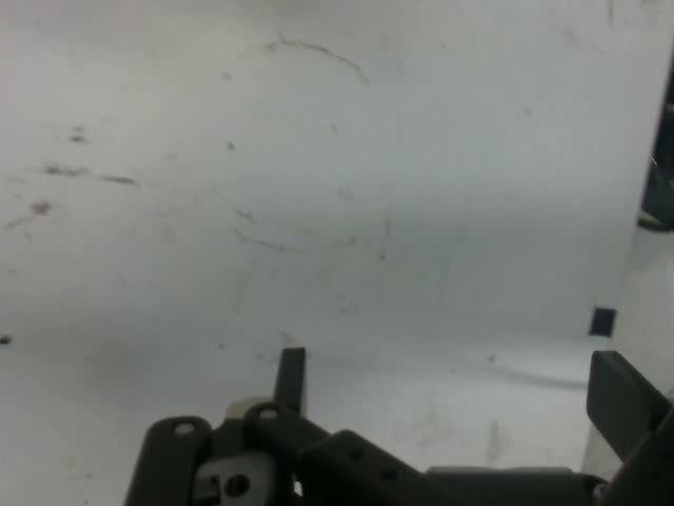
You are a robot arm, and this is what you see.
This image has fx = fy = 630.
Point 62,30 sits 318 millimeters from the camera.
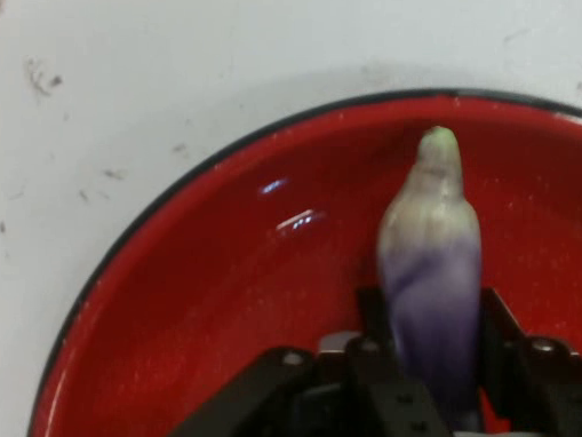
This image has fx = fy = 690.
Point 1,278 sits 263 millimeters from the camera.
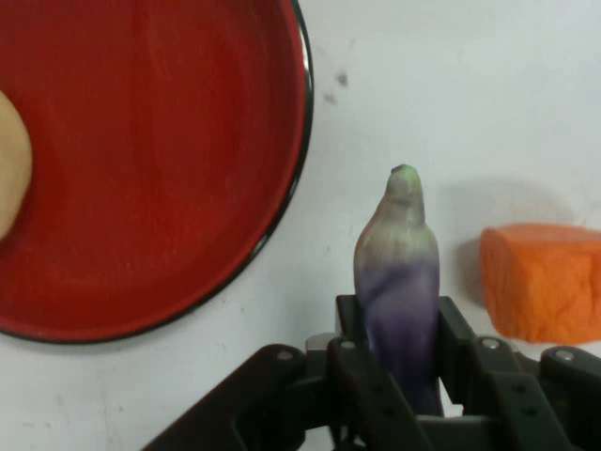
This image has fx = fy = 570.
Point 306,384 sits 131 millimeters from the camera.
